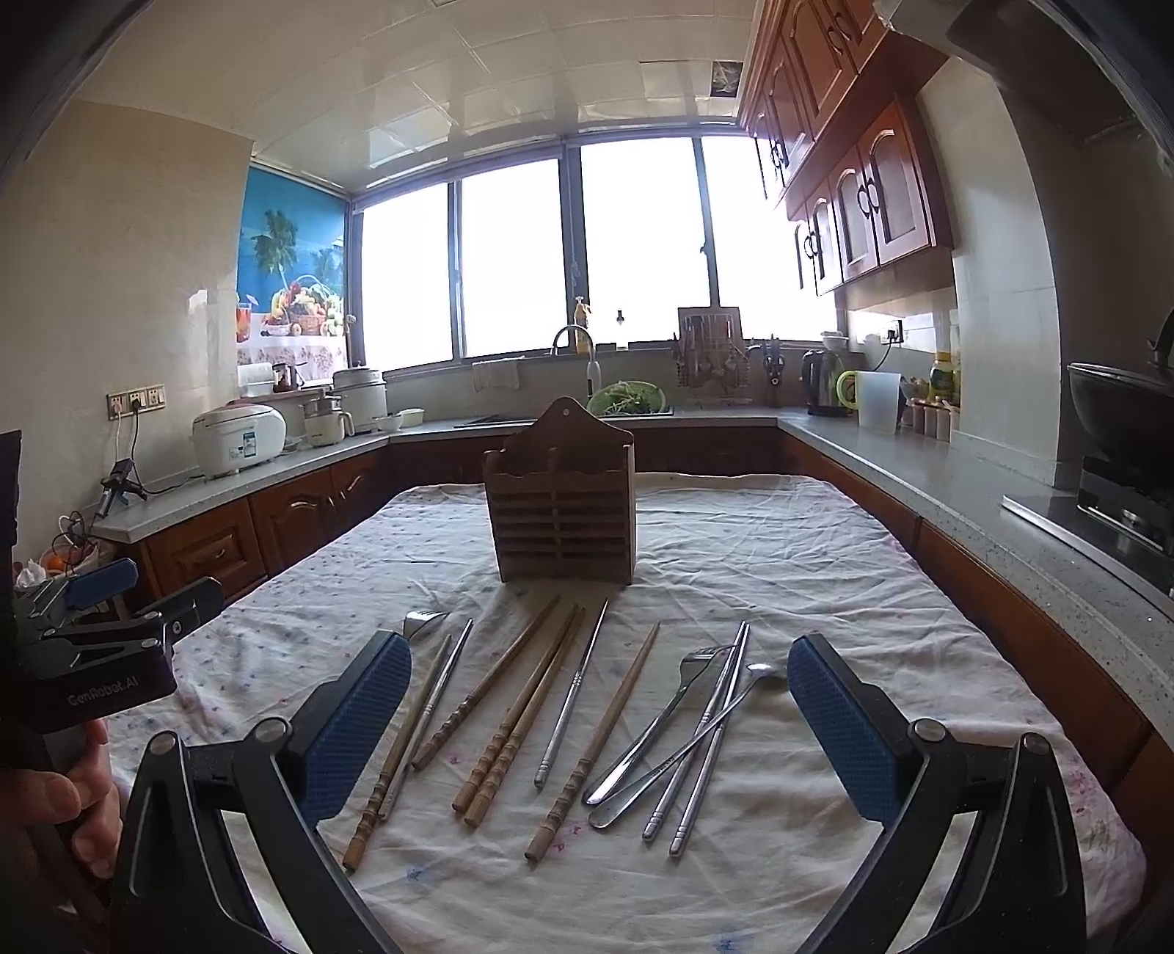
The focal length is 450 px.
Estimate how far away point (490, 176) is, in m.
1.976
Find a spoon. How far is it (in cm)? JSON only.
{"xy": [617, 803], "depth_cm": 19.9}
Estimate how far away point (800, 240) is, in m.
1.607
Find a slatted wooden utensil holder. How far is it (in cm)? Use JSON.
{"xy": [560, 494], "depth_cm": 44.3}
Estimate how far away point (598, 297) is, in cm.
207.0
